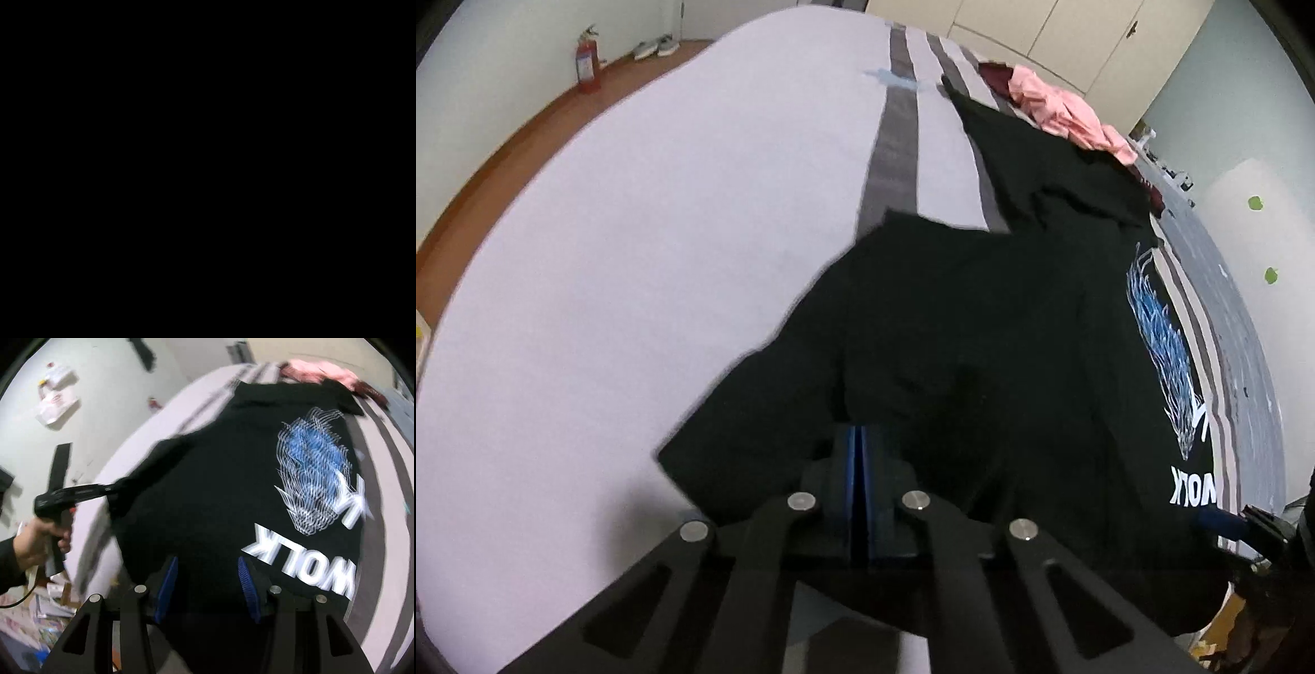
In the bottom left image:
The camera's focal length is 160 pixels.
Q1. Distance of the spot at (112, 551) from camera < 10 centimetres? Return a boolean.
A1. False

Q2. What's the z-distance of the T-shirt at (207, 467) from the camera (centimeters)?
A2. 21.2 centimetres.

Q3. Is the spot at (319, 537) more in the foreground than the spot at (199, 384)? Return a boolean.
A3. True

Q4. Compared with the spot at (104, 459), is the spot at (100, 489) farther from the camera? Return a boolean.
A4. False

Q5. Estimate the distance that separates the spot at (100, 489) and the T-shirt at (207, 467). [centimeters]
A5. Approximately 18.1 centimetres.

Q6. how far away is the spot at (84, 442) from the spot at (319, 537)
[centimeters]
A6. My estimate is 188.1 centimetres.

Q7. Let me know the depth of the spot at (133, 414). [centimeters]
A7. It's 149.8 centimetres away.

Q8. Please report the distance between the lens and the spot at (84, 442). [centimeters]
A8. It's roughly 114.1 centimetres from the lens.

